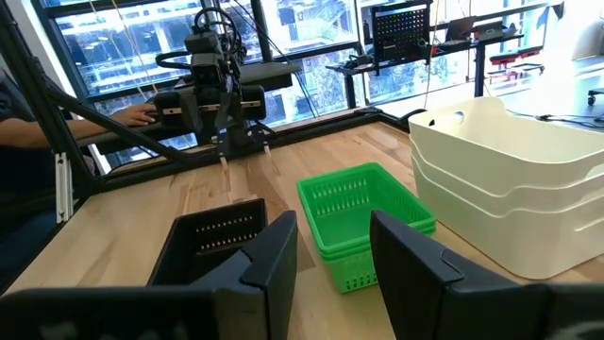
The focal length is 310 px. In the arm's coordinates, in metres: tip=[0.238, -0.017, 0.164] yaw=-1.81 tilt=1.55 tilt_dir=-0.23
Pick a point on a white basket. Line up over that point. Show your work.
White basket: at (538, 244)
Going straight down, the gripper lands: below the image
Gap right in the image ≈ 0.171 m
Gap up in the image ≈ 0.129 m
Image right, in the arm's axes = (cos(yaw), sin(yaw)) = (cos(-1.81), sin(-1.81)) = (-0.237, -0.972)
Image up, in the arm's axes = (-sin(yaw), cos(yaw)) = (0.972, -0.237)
Move = gap right * image right + gap up * image up = 0.171 * (-0.237, -0.972) + 0.129 * (0.972, -0.237) = (0.085, -0.197) m
Target = tip + move = (0.238, -0.017) + (0.085, -0.197) = (0.323, -0.214) m
Distance to move = sqrt(0.085^2 + (-0.197)^2) = 0.215 m
Lined up before moving (within 0.02 m)? 0.215 >= 0.02, so no
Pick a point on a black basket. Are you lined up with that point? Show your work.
Black basket: at (210, 232)
Going straight down, the gripper lands: below the image
Gap right in the image ≈ -0.166 m
Gap up in the image ≈ 0.252 m
Image right, in the arm's axes = (cos(yaw), sin(yaw)) = (cos(-1.81), sin(-1.81)) = (-0.237, -0.972)
Image up, in the arm's axes = (-sin(yaw), cos(yaw)) = (0.972, -0.237)
Move = gap right * image right + gap up * image up = -0.166 * (-0.237, -0.972) + 0.252 * (0.972, -0.237) = (0.284, 0.102) m
Target = tip + move = (0.238, -0.017) + (0.284, 0.102) = (0.522, 0.085) m
Distance to move = sqrt(0.284^2 + 0.102^2) = 0.302 m
Lined up (within 0.02 m)? 0.302 >= 0.02, so no
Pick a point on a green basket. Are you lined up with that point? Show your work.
Green basket: at (357, 190)
Going straight down, the gripper lands: below the image
Gap right in the image ≈ 0.036 m
Gap up in the image ≈ 0.308 m
Image right, in the arm's axes = (cos(yaw), sin(yaw)) = (cos(-1.81), sin(-1.81)) = (-0.237, -0.972)
Image up, in the arm's axes = (-sin(yaw), cos(yaw)) = (0.972, -0.237)
Move = gap right * image right + gap up * image up = 0.036 * (-0.237, -0.972) + 0.308 * (0.972, -0.237) = (0.291, -0.108) m
Target = tip + move = (0.238, -0.017) + (0.291, -0.108) = (0.529, -0.125) m
Distance to move = sqrt(0.291^2 + (-0.108)^2) = 0.310 m
Lined up (within 0.02 m)? 0.310 >= 0.02, so no
